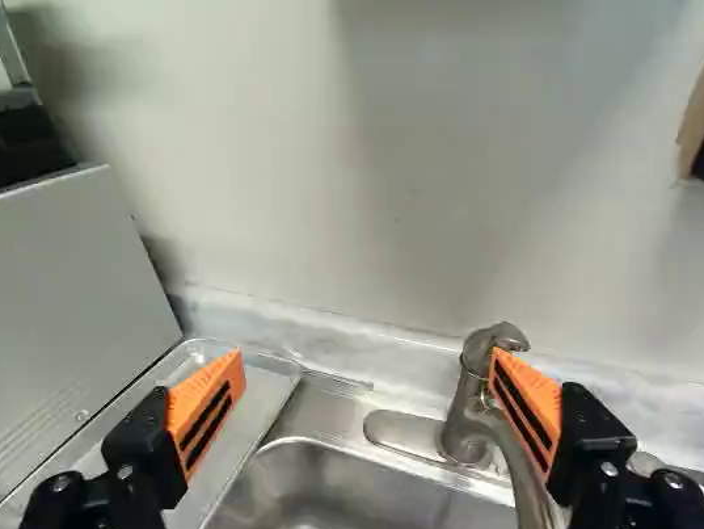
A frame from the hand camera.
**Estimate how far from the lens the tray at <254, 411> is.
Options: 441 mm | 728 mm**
441 mm

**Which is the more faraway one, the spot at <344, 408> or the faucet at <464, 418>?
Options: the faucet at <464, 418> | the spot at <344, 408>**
the spot at <344, 408>

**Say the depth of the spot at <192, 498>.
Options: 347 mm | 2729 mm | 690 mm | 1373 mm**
347 mm

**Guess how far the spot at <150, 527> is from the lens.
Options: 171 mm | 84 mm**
84 mm

